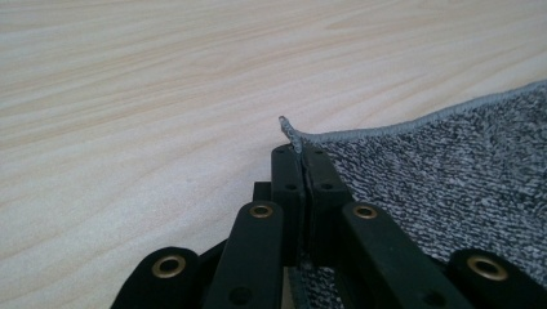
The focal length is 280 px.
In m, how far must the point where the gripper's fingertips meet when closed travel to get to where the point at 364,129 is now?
0.037

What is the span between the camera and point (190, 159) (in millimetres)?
120

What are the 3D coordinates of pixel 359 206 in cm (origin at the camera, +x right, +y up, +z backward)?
(2.3, -1.4, -7.4)

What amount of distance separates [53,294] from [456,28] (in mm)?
247

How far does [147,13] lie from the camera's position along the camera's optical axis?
171 mm

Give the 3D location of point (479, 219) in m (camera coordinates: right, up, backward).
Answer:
(0.070, -0.022, -0.095)

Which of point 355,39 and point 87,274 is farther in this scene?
point 355,39

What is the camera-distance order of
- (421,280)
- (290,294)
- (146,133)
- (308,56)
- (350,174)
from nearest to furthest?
(421,280) < (290,294) < (350,174) < (146,133) < (308,56)

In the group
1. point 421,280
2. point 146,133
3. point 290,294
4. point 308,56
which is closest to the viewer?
point 421,280

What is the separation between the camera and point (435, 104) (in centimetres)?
14.5

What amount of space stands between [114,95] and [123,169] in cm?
4.3

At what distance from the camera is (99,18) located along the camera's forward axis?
0.166m

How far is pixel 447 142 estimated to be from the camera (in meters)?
0.117

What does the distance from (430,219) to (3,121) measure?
180 mm

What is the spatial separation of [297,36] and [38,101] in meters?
0.138

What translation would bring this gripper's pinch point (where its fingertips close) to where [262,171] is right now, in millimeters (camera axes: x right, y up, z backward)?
(-14, 0, -5)

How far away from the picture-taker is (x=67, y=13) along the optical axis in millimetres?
166

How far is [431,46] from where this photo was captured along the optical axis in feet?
0.556

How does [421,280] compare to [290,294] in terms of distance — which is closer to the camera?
[421,280]

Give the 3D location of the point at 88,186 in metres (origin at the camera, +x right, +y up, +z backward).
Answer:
(-0.074, -0.013, -0.111)

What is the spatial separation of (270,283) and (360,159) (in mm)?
70

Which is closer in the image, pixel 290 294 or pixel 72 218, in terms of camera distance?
pixel 290 294

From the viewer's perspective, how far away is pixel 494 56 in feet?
0.554

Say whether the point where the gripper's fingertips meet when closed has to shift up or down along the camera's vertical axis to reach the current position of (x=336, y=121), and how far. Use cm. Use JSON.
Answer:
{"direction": "up", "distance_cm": 2.3}

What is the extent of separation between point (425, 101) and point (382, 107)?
25 mm

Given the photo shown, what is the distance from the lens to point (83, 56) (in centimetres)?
14.8

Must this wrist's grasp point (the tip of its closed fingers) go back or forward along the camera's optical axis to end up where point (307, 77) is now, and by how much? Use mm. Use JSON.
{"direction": "forward", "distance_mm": 36}
